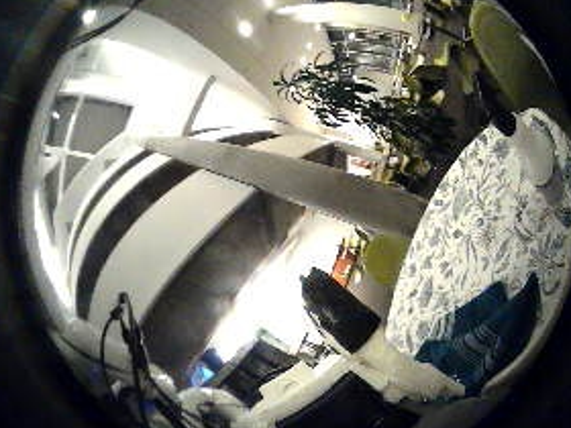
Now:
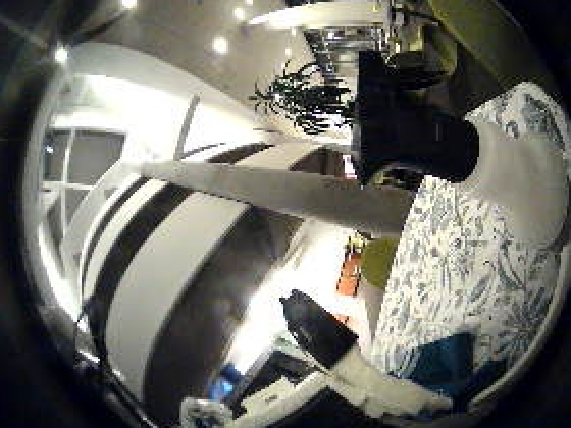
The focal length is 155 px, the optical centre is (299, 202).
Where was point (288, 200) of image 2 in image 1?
[298, 188]
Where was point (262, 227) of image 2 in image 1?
[264, 215]
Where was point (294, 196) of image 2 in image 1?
[305, 185]
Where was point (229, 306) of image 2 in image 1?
[219, 293]
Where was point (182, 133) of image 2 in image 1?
[193, 111]
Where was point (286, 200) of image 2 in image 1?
[296, 188]
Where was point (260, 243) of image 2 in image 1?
[259, 231]
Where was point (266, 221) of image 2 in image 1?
[270, 208]
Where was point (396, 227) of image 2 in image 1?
[399, 226]
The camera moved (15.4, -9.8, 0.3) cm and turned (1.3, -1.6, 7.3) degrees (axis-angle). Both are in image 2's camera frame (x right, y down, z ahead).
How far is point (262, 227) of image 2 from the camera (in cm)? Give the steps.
In image 1: (264, 215)
Lens distortion: small
Corrected for the turn = (264, 215) rotated by (-1.3, 1.6, -7.3) degrees = (271, 223)
Disparity in x = 271 - 262 = 9 px, too small to triangulate
Estimated depth ~ 249.7 cm
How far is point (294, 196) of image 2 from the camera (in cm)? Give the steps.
In image 1: (305, 185)
Lens distortion: small
Corrected for the turn = (305, 185) rotated by (-1.3, 1.6, -7.3) degrees = (307, 188)
Disparity in x = 307 - 294 = 13 px
Pixels from centre = 307 - 299 = 8 px
Depth = (focal length * move right - pixels from centre * move ahead) / disparity = (155 * 15.4 - 8 * 0.3) / 13 = (2387 - 2.4) / 13 = 2384.6 / 13 = 183.4 cm
